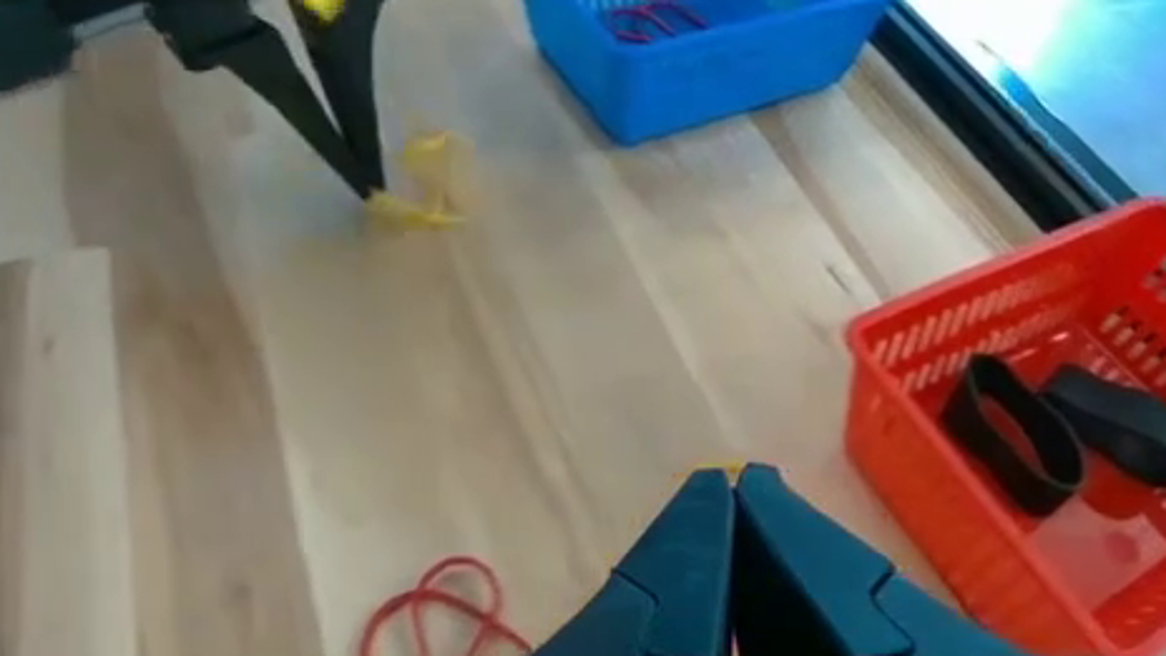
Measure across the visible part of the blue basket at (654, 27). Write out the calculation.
Real span: about 15.4 cm
Edges: (531, 27), (873, 27)
Apparent span = 873 - 531 = 342 px
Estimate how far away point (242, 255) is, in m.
0.29
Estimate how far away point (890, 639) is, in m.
0.06
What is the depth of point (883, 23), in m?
0.42
